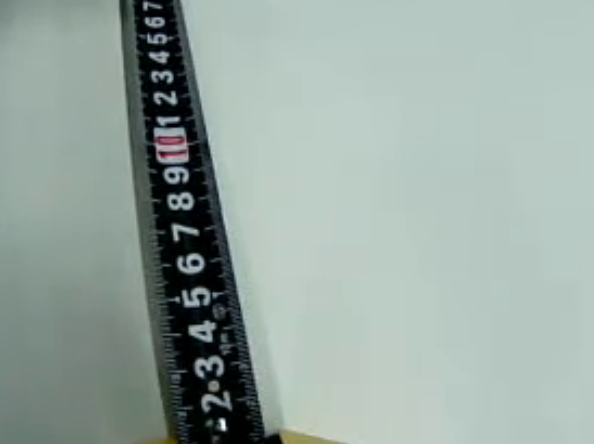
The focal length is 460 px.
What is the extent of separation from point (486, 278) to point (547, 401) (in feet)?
0.172

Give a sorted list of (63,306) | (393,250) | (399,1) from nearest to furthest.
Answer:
(63,306)
(393,250)
(399,1)

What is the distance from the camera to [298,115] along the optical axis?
0.543 feet

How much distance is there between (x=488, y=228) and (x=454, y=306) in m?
0.033

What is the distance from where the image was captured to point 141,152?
0.463ft

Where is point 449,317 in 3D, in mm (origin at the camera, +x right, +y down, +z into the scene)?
(52, 31, 146)

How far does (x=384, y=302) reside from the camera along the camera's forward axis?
0.145 m

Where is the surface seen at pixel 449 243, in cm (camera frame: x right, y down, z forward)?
(5.4, 0.7, 15.6)

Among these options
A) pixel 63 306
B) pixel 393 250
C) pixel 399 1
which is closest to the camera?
pixel 63 306

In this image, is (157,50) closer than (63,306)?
No

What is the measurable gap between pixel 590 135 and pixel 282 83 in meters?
0.150

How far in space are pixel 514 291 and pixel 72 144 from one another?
0.552 feet

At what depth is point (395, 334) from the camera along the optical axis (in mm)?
142

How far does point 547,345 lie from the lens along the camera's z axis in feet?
0.486

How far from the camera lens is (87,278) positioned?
13.4 cm

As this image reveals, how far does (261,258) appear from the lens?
14.5 cm

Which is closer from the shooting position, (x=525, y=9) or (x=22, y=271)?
(x=22, y=271)

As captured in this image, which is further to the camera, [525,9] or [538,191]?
[525,9]

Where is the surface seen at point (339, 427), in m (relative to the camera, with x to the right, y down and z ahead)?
(0.015, 0.062, 0.130)

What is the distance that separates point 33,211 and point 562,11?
29.0 cm

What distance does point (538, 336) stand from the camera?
149 millimetres

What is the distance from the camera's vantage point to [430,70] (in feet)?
0.600

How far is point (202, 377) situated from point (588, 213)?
16.8cm
